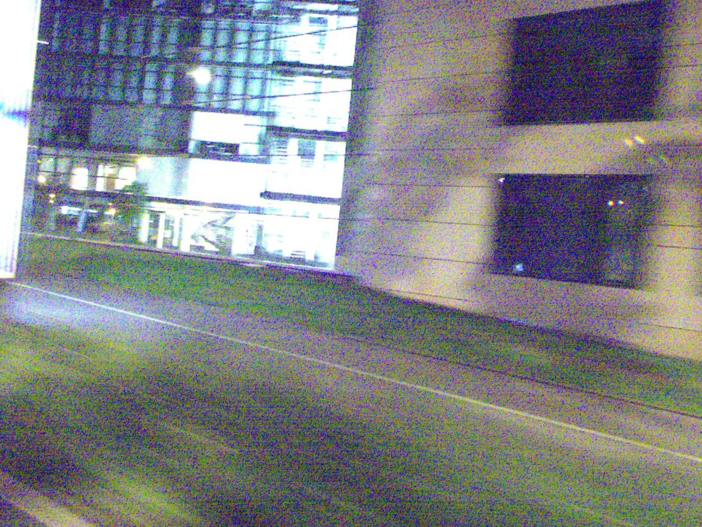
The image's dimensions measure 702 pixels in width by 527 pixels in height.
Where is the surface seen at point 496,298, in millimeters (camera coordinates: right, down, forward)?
(3285, 764, 12529)

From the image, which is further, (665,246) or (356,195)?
(356,195)

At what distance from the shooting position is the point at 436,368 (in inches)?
284

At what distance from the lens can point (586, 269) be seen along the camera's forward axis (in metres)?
11.7

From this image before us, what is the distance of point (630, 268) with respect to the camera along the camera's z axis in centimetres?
1149

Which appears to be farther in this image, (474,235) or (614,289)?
(474,235)

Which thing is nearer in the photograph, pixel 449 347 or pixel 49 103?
pixel 449 347

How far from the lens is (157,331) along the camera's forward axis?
7273mm

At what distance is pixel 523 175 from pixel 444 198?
6.06 feet

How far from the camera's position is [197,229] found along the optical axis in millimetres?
40259

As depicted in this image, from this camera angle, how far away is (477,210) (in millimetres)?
12792

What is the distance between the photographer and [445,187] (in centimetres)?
1318

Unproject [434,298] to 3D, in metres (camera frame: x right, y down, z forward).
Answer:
(2.00, 0.82, 13.21)

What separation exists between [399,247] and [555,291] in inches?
146

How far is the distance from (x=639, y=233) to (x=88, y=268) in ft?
40.7

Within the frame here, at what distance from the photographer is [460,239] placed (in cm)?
1298

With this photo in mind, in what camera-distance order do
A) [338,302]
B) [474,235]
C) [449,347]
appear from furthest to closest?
[474,235] → [338,302] → [449,347]

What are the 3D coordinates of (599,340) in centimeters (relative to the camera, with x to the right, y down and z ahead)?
(473, 142, 1073)

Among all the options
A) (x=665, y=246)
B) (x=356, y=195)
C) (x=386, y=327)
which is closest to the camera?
(x=386, y=327)

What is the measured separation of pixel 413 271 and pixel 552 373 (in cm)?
631

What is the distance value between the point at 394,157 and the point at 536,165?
341 centimetres

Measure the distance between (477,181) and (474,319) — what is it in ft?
11.4

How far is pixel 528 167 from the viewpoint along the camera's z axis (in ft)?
40.4
